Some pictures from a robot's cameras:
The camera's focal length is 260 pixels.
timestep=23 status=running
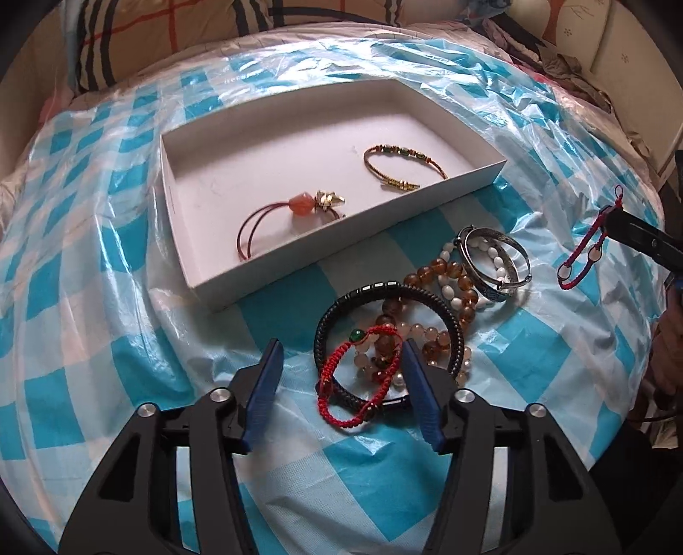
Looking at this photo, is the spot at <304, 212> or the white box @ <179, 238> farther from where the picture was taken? the spot at <304, 212>
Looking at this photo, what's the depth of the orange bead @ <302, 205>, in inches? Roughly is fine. about 7 inches
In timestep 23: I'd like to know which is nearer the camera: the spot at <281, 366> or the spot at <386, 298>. the spot at <281, 366>
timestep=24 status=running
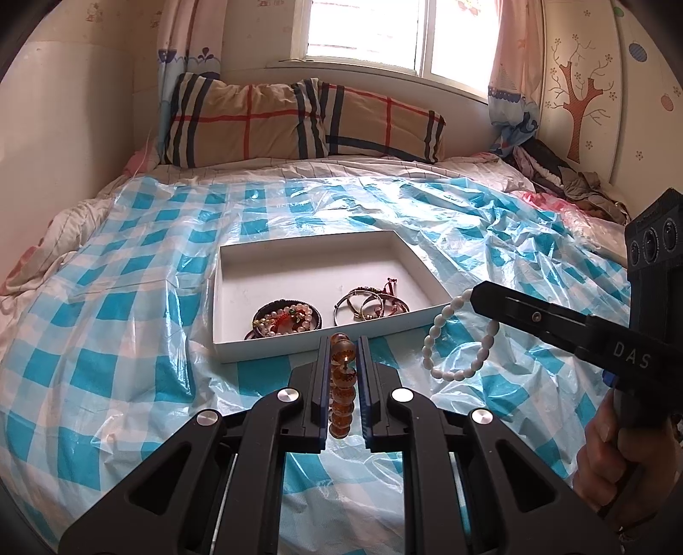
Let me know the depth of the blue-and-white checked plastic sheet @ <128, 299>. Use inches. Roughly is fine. about 11 inches
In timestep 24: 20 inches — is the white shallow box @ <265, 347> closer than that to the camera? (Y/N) Y
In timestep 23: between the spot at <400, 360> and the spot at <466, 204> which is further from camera the spot at <466, 204>
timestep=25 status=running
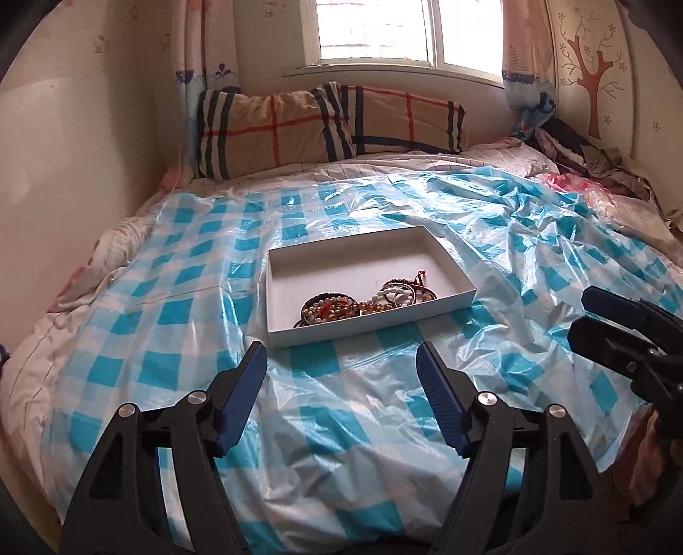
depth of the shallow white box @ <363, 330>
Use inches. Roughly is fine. about 13 inches
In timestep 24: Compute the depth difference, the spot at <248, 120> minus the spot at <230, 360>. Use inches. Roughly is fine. about 21 inches
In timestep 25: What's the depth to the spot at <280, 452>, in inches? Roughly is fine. about 8 inches
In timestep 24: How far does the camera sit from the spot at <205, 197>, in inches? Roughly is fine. about 25 inches
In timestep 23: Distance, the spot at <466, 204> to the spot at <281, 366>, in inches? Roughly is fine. about 8 inches
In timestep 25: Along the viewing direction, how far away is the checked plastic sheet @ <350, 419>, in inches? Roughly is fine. about 9 inches
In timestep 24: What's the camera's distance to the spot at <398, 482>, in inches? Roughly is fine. about 6 inches
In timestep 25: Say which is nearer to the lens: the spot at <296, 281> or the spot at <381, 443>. the spot at <381, 443>
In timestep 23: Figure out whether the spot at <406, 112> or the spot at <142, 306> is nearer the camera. the spot at <142, 306>
